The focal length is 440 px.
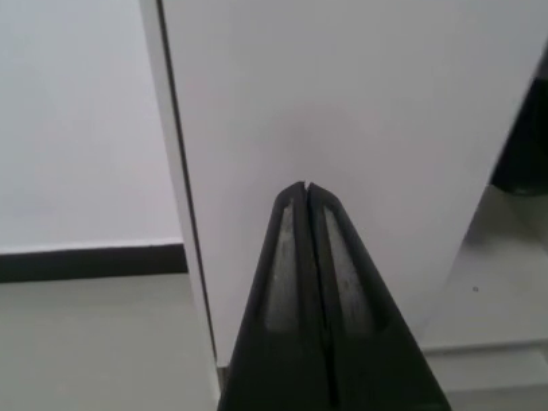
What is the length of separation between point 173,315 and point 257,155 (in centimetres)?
49.1

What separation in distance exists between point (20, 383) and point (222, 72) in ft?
2.001

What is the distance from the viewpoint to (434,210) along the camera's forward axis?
366mm

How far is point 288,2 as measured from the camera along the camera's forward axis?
23.9 cm

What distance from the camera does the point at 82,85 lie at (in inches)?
21.65

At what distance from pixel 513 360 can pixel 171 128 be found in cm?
64.6

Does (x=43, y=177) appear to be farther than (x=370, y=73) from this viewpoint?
Yes

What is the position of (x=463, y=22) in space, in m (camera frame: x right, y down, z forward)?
(0.111, -0.107, 0.261)

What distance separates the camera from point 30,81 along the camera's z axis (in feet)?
1.774

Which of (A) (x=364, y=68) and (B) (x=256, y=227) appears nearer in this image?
(A) (x=364, y=68)

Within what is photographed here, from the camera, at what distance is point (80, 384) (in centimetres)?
63.3

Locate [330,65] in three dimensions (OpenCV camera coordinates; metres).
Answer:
(0.033, -0.084, 0.267)

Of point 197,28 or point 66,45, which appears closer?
point 197,28

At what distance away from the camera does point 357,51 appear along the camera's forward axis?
0.264 m

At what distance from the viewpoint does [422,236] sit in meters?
0.386

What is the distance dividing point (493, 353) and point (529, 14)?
56.2 cm

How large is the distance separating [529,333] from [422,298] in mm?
212

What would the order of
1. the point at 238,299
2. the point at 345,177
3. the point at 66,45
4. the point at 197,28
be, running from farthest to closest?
the point at 66,45 → the point at 238,299 → the point at 345,177 → the point at 197,28

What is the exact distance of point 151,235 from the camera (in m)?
0.726

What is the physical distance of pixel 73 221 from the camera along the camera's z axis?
2.283ft

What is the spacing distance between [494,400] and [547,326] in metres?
0.150

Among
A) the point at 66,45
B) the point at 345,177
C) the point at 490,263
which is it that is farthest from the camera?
the point at 490,263

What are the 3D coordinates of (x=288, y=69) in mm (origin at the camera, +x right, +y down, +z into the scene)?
(8, -81, 264)
